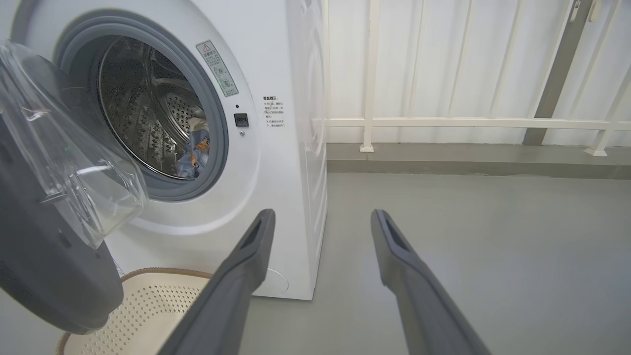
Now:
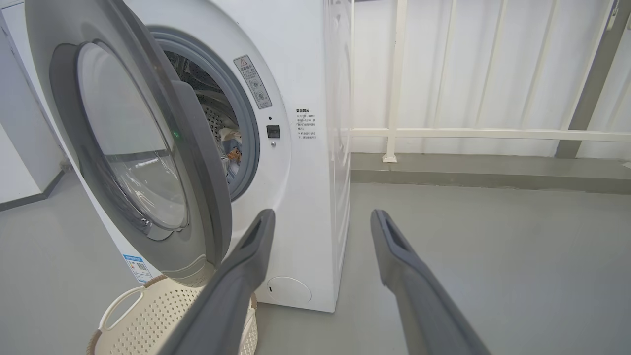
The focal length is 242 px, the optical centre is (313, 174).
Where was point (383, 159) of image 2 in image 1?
[360, 148]
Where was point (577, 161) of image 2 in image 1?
[543, 148]
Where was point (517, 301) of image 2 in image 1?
[486, 281]
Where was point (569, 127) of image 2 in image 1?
[535, 115]
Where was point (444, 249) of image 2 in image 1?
[418, 234]
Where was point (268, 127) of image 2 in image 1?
[235, 115]
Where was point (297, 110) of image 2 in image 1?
[263, 98]
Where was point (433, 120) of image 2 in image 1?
[408, 109]
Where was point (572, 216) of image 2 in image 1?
[537, 200]
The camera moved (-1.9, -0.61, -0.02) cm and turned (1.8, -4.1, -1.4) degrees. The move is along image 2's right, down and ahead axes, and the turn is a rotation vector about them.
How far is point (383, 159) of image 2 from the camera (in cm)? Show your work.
Same point in image 1: (360, 148)
Lens distortion: small
Without the rotation = (360, 148) rotated by (-1.8, 4.1, 1.4) degrees = (379, 157)
Shift in x = 379 - 383 = -4 px, too small to triangulate
Estimated depth ≈ 111.6 cm
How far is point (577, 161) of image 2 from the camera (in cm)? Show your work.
Same point in image 1: (543, 148)
Lens distortion: too large to triangulate
Estimated depth ≈ 102.2 cm
